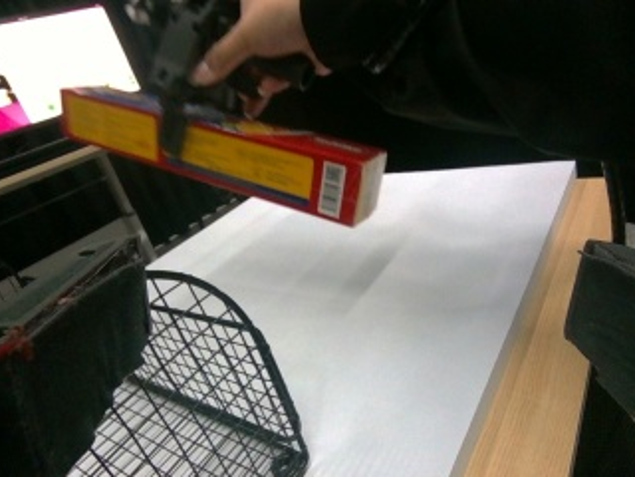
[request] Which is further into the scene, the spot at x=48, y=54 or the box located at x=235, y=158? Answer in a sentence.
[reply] When the spot at x=48, y=54 and the box located at x=235, y=158 are compared by camera distance, the farther is the spot at x=48, y=54.
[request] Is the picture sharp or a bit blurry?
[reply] It is a bit blurry and grainy, with soft detail on most things.
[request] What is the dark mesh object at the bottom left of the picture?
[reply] It is a black wire basket.
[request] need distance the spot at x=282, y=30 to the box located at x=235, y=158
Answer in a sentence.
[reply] Taking depth into account, the spot at x=282, y=30 and the box located at x=235, y=158 are 10.1 cm apart.
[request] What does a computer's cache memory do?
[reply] It keeps recently or often used data close at hand so the processor can get to it faster.
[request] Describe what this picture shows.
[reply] A hand with a black gripping device holds a long red and yellow box above a white surface, with a black wire basket below and a bright screen in the background.
